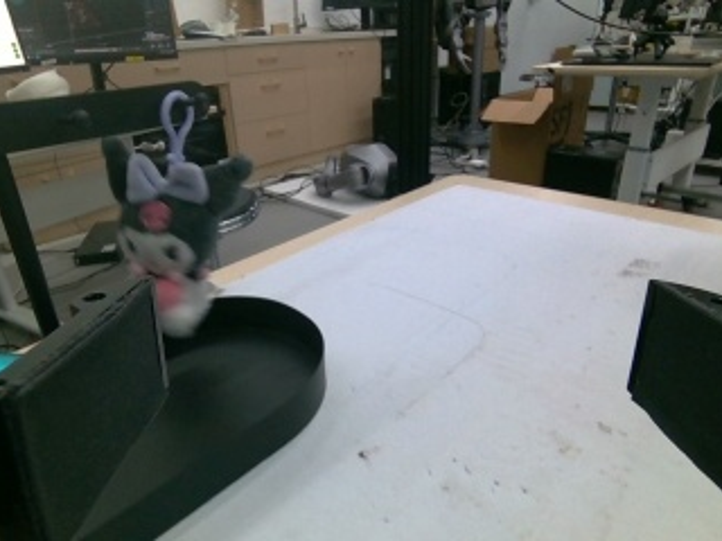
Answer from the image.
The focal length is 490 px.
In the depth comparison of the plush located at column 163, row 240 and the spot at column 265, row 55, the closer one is the plush located at column 163, row 240.
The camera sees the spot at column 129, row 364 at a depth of 7.9 centimeters.
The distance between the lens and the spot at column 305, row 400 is 29.7 centimeters.
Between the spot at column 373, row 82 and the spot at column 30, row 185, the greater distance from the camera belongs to the spot at column 373, row 82.
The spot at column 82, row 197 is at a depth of 177.7 centimeters.
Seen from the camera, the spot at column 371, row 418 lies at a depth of 31.0 centimeters.
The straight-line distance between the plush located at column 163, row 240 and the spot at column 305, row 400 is 13.5 centimeters.
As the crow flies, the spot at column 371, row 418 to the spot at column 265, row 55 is 291.1 centimeters.
